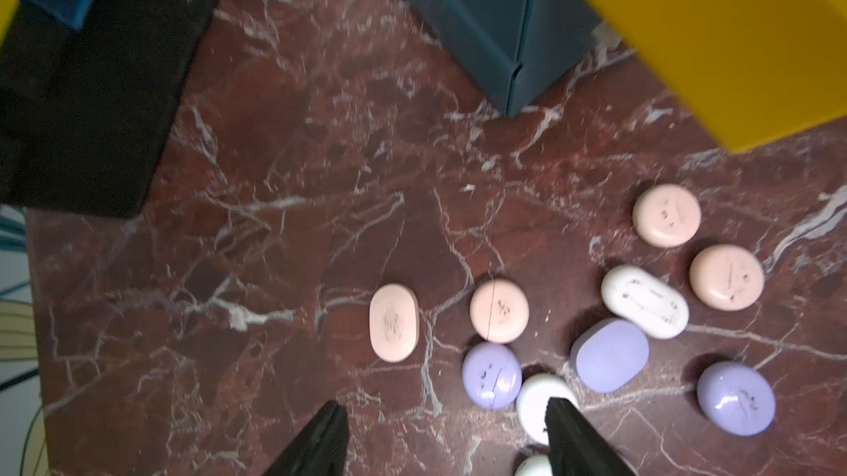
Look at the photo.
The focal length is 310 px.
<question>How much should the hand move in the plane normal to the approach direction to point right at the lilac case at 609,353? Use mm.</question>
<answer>It's 128 millimetres right and 100 millimetres down in the gripper's frame.</answer>
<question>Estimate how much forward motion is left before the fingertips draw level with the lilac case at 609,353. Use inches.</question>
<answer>Approximately 4.6 inches.</answer>
